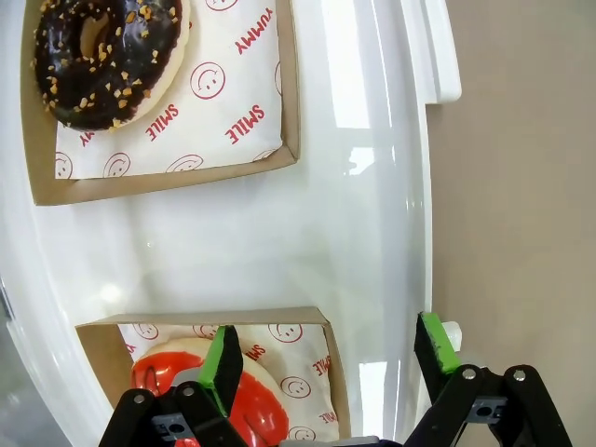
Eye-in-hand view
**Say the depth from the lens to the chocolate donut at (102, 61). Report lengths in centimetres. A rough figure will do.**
approx. 11cm

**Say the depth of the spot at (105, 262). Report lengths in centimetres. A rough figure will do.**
approx. 18cm

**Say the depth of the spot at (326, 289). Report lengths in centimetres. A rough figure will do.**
approx. 16cm

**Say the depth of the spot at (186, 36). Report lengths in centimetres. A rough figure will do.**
approx. 13cm

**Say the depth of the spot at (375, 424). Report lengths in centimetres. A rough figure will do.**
approx. 18cm

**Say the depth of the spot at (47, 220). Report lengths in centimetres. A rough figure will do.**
approx. 17cm

